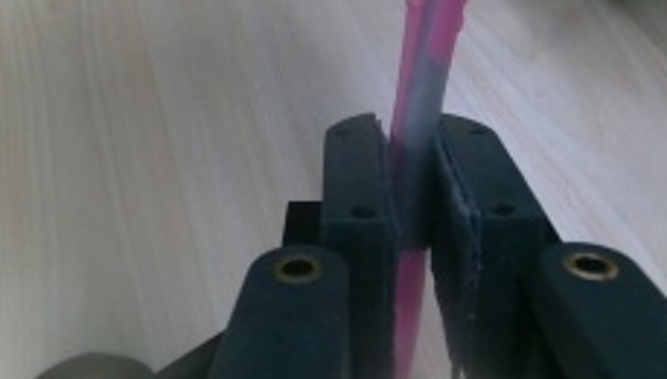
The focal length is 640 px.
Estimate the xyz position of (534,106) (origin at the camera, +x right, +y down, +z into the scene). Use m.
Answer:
(0.067, -0.028, 0.207)

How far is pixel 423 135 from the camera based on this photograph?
0.091 metres

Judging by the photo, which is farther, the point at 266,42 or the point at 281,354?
the point at 266,42

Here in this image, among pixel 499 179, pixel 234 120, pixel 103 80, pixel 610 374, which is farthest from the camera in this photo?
pixel 103 80

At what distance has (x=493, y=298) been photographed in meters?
0.077

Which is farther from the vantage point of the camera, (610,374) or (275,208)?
(275,208)

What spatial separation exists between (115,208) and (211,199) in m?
0.036

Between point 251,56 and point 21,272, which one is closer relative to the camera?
point 21,272

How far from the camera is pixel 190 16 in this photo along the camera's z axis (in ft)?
0.859

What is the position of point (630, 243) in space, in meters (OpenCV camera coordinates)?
(0.085, 0.015, 0.180)

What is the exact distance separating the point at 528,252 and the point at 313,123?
0.502 feet

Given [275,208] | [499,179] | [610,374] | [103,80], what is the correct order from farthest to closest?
1. [103,80]
2. [275,208]
3. [499,179]
4. [610,374]

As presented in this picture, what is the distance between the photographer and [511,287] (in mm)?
77

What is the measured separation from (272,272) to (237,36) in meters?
0.196

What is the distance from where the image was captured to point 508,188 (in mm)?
81

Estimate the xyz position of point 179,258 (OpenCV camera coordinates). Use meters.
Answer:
(-0.050, 0.022, 0.210)

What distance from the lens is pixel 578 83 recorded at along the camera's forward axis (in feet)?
0.680

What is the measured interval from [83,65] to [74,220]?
0.073 m

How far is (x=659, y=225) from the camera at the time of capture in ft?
0.593

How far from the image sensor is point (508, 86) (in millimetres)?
213

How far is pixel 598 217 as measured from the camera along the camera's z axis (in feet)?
0.609

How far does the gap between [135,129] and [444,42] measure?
0.586ft

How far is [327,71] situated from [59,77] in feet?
0.378
